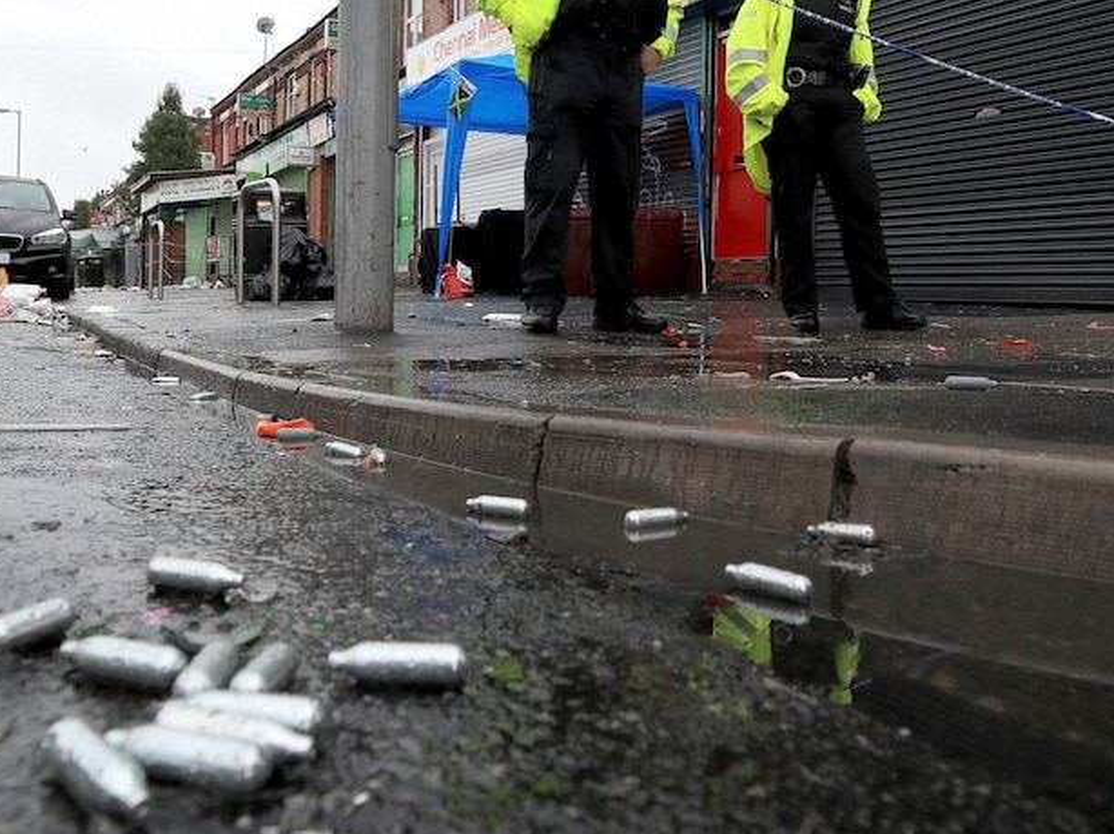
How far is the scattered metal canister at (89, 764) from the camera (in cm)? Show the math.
Endpoints: (45, 734), (147, 813)
Real size ≈ 14.0 cm
Apparent size = sqrt((147 - 45)^2 + (813 - 734)^2) = 129 px
Focal length ≈ 1090 px
Depth = focal length * real size / apparent size = 1090 * 14.0 / 129 = 118.3 cm
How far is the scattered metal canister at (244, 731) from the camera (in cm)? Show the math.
Endpoints: (160, 706), (315, 753)
Real size ≈ 19.3 cm
Apparent size = sqrt((315 - 160)^2 + (753 - 706)^2) = 162 px
Depth = focal length * real size / apparent size = 1090 * 19.3 / 162 = 129.9 cm
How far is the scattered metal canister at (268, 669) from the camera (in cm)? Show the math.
Endpoints: (236, 691), (288, 642)
Real size ≈ 10.0 cm
Apparent size = sqrt((288 - 236)^2 + (691 - 642)^2) = 71 px
Depth = focal length * real size / apparent size = 1090 * 10.0 / 71 = 153.5 cm
